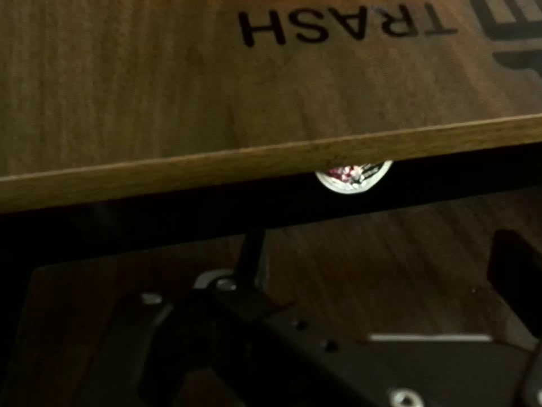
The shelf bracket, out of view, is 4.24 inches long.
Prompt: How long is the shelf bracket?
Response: The shelf bracket is 4.24 inches long.

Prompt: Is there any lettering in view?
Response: Yes, there is.

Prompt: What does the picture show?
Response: A dim view of a wooden board printed with upside-down text including "TRASH", a shiny round object partly hidden at its edge, and dark gripper parts in front of another wooden surface.

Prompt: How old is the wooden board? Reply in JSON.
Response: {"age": null, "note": "can't tell from the photo"}

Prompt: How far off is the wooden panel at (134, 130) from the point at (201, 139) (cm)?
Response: Approximately 1.9 cm.

